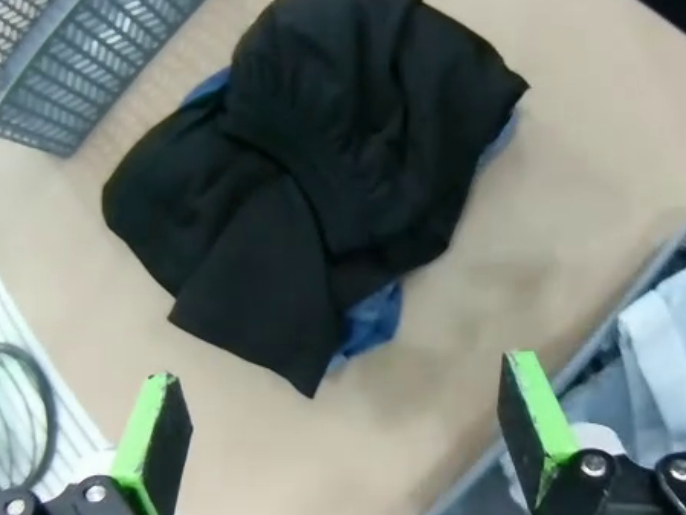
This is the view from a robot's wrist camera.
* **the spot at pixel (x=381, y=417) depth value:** 40.2 cm
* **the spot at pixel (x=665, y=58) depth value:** 37.6 cm
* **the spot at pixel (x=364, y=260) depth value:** 35.5 cm
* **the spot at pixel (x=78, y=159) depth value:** 51.3 cm
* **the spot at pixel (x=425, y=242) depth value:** 36.3 cm
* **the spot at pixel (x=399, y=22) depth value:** 32.8 cm
